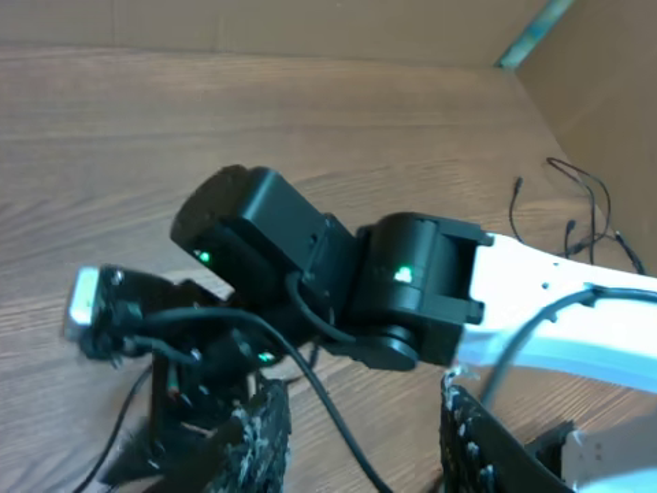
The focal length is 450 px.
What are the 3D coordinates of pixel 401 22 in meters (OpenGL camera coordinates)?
(0.140, 0.427, -0.835)

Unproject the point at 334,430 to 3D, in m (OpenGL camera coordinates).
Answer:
(0.008, -0.223, -0.540)

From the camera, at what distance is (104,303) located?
0.276 m

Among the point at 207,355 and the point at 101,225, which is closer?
the point at 207,355

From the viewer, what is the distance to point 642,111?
2.723 feet

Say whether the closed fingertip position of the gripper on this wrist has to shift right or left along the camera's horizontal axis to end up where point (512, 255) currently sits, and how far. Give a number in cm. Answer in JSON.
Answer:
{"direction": "right", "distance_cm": 9.3}

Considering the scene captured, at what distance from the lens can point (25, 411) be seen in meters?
0.458

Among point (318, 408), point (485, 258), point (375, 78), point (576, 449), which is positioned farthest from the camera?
point (375, 78)

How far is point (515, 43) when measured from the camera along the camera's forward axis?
1.004 m

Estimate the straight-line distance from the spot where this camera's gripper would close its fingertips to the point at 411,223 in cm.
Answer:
16.9

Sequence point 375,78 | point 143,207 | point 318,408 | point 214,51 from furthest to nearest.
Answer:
point 375,78 > point 214,51 > point 143,207 > point 318,408

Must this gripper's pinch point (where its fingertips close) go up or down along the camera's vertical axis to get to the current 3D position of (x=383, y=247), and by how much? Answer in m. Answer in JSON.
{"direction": "up", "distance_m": 0.033}

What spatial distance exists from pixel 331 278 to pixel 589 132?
3.055 ft

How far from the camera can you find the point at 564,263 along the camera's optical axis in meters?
0.232

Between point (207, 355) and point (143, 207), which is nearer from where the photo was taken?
point (207, 355)

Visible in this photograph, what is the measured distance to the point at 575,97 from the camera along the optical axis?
3.123 ft

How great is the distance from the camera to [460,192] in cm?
80.7

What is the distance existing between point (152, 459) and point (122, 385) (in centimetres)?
24.5

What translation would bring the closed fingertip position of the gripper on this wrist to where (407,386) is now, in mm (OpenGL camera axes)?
(99, -157, -502)

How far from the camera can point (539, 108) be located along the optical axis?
1034mm

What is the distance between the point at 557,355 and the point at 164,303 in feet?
0.818

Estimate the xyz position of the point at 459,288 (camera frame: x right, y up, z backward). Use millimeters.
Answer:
(71, -23, -236)

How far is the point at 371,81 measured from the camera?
0.864 m

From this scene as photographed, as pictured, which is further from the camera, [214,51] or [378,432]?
[214,51]

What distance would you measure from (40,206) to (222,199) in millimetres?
416

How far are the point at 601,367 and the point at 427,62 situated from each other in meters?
0.878

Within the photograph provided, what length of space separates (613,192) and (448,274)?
88.1cm
